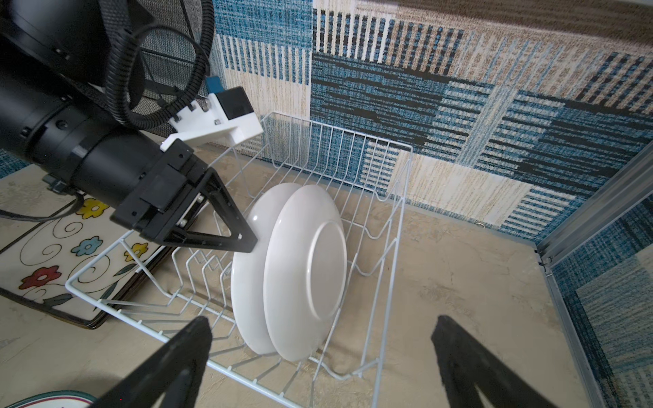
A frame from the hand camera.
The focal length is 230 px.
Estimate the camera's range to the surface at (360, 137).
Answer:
around 51.2 cm
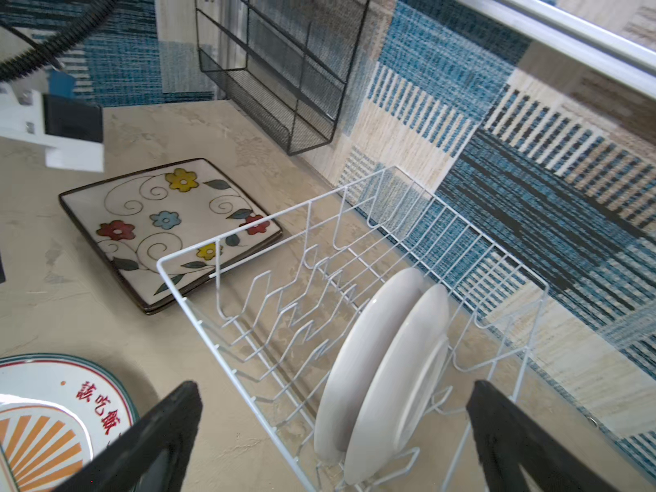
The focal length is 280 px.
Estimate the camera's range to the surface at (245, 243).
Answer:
around 41.9 cm
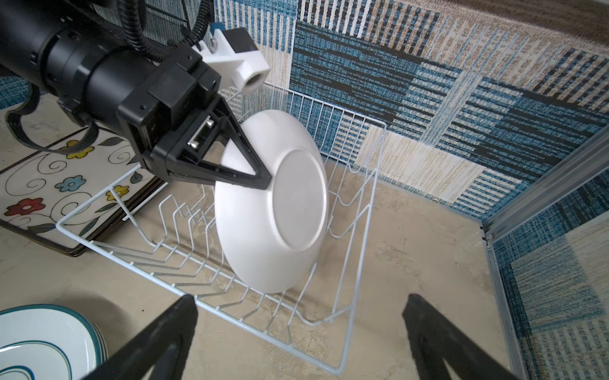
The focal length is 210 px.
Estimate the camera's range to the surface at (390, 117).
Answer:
around 47.8 cm
